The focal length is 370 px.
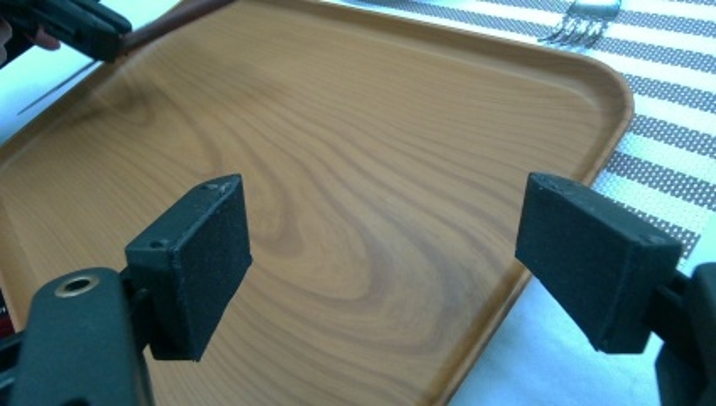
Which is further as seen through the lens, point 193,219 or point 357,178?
point 357,178

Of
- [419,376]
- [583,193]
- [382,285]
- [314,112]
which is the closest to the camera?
[583,193]

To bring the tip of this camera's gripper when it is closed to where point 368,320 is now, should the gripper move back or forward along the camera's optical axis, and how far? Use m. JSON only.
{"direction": "forward", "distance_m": 0.030}

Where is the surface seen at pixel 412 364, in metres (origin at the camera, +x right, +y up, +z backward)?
(0.020, -0.057, -0.129)

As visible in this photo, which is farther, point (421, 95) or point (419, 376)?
point (421, 95)

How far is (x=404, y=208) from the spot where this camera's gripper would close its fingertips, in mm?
54

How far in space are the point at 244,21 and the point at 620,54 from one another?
27.0 centimetres

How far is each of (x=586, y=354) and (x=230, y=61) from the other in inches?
11.12

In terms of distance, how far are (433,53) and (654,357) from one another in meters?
0.176

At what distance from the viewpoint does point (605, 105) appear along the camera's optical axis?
15.9cm

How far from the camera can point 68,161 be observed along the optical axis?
27.3 centimetres

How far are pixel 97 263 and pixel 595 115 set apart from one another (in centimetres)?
26.6

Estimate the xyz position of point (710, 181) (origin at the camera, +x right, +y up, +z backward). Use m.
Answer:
(0.132, 0.008, -0.137)

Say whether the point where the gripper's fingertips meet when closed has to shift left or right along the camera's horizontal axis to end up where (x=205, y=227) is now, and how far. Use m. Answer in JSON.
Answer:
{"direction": "left", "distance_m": 0.041}

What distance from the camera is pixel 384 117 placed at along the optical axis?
0.199m

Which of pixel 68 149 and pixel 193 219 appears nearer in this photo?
pixel 193 219

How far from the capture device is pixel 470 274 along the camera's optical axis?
5.52 inches

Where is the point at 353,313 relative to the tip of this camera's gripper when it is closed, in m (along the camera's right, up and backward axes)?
(-0.010, -0.038, -0.033)

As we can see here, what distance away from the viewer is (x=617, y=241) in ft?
0.236

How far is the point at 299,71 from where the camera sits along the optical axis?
0.244 metres

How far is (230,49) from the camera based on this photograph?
289mm

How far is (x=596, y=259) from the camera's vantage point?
0.254ft

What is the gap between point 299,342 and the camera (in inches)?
5.76

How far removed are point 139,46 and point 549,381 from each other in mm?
303

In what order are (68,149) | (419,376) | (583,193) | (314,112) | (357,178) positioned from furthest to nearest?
1. (68,149)
2. (314,112)
3. (357,178)
4. (419,376)
5. (583,193)

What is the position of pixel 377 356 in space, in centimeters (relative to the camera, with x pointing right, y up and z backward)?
(0.7, -5.6, -13.5)
